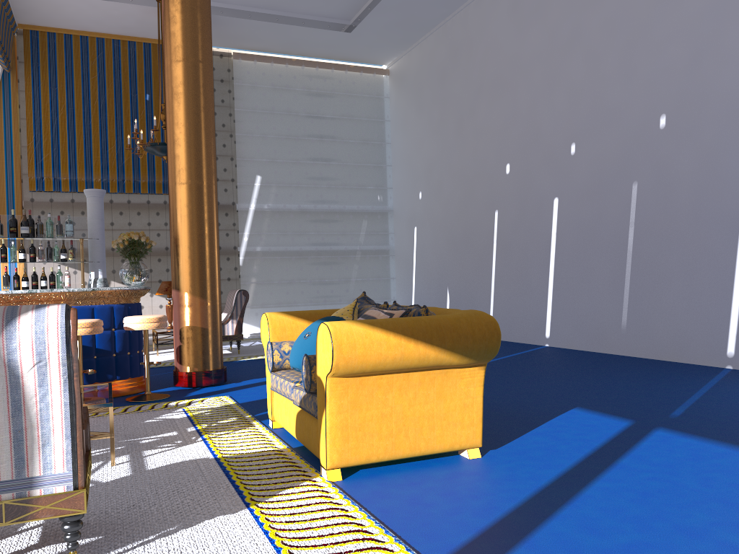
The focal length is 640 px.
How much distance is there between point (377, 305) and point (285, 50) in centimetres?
1046

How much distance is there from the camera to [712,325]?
6.86 m

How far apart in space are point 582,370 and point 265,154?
8515 mm

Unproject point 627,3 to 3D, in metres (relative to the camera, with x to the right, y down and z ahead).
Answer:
(2.98, -3.41, 7.80)

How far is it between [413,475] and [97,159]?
10643 mm

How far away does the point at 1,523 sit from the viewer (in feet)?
7.18

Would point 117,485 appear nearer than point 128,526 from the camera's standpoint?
No

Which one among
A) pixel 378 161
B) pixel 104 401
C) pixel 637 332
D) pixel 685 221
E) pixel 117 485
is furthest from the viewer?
pixel 378 161

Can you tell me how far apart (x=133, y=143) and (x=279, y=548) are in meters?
11.2

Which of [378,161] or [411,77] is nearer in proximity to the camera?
[411,77]

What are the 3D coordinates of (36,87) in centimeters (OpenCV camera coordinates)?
(-623, -353, 1150)

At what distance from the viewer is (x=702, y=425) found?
4265 mm

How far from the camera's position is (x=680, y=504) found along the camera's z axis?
111 inches

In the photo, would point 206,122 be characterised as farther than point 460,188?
No

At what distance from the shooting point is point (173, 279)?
666 cm

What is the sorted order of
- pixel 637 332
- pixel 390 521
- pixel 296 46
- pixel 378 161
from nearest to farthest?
pixel 390 521 < pixel 637 332 < pixel 296 46 < pixel 378 161

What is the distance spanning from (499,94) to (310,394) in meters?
8.05

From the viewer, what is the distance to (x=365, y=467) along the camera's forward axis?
3.55 meters

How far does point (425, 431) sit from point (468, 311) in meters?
0.71

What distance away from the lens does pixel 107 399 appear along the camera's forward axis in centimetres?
377

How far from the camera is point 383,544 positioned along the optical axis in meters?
2.49

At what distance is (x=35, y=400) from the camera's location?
2191mm

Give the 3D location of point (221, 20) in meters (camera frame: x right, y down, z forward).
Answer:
(-2.93, -4.75, 11.55)
